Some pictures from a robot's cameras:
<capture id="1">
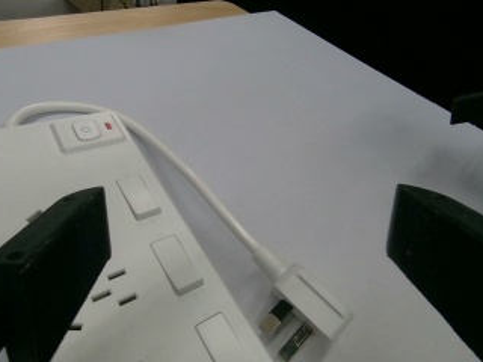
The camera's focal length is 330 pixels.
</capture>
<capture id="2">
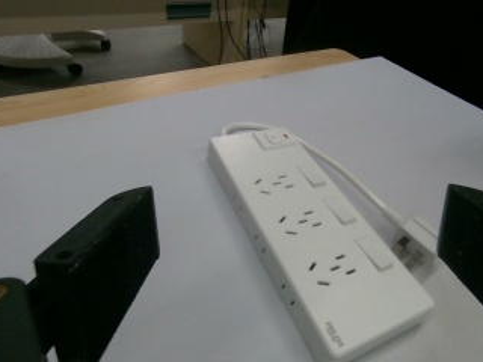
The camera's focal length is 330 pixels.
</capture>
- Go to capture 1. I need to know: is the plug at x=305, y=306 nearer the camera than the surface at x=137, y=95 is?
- Yes.
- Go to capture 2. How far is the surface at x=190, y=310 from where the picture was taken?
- 0.215 meters.
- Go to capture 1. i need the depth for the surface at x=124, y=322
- 0.129 meters.
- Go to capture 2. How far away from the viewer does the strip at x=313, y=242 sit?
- 0.236 meters.
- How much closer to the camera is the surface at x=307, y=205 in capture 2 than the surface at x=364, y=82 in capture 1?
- 0.156 meters.
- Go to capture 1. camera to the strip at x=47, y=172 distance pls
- 0.166 meters.
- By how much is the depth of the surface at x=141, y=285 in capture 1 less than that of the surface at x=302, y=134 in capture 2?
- 0.241 meters.
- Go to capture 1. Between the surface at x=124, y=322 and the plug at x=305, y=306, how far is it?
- 0.079 meters.
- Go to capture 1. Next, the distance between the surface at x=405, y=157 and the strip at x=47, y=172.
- 0.300 meters.
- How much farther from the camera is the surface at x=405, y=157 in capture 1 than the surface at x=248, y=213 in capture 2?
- 0.066 meters.
